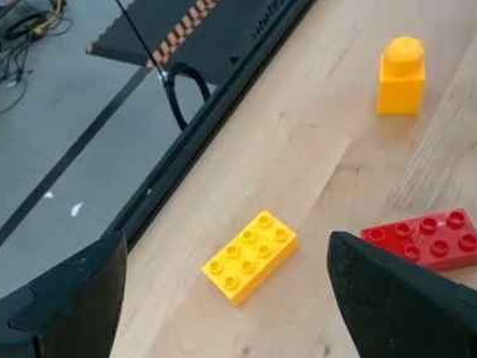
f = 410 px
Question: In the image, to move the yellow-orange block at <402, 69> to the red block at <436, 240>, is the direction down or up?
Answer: down

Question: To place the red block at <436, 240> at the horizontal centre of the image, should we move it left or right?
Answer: left

